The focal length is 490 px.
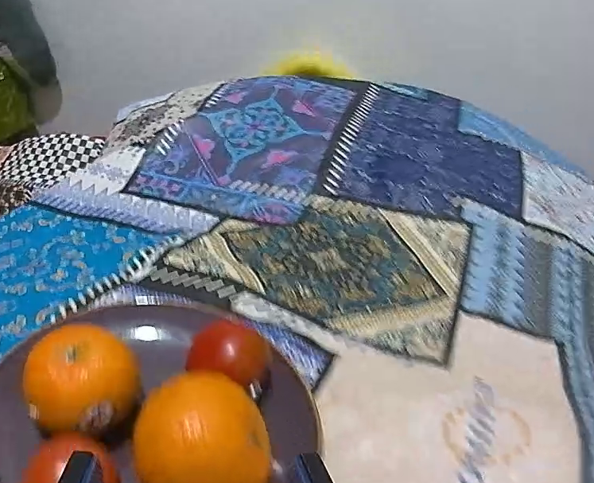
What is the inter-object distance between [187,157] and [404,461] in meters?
0.42

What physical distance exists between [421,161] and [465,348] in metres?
0.25

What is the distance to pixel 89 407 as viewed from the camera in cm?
21.1

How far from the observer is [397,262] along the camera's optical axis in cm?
43.6

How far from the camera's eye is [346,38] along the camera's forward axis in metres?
1.30

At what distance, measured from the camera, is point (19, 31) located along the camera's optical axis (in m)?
1.32

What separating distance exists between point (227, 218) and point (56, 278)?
0.19 m

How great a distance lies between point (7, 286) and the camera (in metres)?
0.34

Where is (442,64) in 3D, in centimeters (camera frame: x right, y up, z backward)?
(41.8, 50.3, -127.5)

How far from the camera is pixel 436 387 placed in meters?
0.29

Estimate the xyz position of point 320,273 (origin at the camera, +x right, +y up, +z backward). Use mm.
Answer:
(20, -26, -419)

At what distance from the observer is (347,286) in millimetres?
407

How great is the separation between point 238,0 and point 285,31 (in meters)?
0.16

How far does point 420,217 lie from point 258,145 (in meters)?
0.20

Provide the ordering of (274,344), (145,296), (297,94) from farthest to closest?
(297,94) → (145,296) → (274,344)

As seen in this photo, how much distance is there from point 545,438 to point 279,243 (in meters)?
0.28

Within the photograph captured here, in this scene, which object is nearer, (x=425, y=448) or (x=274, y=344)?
(x=425, y=448)

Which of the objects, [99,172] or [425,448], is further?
[99,172]

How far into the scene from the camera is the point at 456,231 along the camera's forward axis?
1.497 feet

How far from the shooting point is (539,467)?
0.22 meters

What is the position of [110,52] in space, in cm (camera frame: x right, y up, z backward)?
(-56.3, 64.3, -144.3)

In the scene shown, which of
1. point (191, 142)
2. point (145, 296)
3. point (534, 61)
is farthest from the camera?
point (534, 61)

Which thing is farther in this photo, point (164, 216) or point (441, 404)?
point (164, 216)
